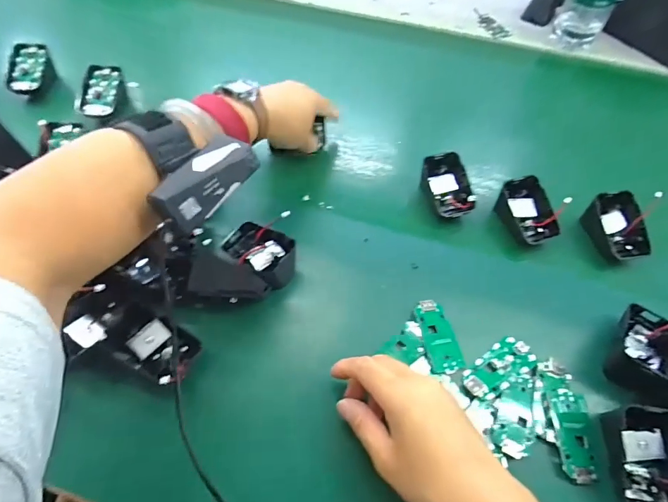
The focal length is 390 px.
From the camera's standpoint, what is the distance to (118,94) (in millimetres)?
489

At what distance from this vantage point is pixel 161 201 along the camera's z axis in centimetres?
22.4

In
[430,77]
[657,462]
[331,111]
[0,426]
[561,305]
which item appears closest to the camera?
[0,426]

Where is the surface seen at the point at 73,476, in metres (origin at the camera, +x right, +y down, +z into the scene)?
(-0.199, 0.173, 0.298)

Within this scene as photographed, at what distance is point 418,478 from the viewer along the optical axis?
0.228 m

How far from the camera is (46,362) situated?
174 millimetres

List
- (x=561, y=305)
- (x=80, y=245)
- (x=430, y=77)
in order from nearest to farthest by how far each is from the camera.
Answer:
(x=80, y=245) < (x=561, y=305) < (x=430, y=77)

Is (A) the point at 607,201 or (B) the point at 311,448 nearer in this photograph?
(B) the point at 311,448

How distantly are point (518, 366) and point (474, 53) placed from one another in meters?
0.601

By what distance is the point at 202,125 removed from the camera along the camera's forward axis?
0.904ft

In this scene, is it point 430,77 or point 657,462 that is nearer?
point 657,462

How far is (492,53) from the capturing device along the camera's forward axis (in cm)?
69.5

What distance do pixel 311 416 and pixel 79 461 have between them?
0.183 meters

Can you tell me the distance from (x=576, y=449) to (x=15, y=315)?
0.364 m

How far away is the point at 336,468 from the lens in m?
0.325

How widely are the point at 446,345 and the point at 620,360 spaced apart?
134mm

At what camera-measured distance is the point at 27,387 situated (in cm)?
15.8

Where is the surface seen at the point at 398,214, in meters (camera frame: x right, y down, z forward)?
(0.072, -0.040, 0.433)

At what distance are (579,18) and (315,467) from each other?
695 millimetres

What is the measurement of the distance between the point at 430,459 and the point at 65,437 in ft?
0.894

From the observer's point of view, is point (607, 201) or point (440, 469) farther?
point (607, 201)

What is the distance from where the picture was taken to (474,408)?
30.8cm

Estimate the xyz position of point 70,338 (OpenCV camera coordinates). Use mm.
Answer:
(-214, 71, 317)
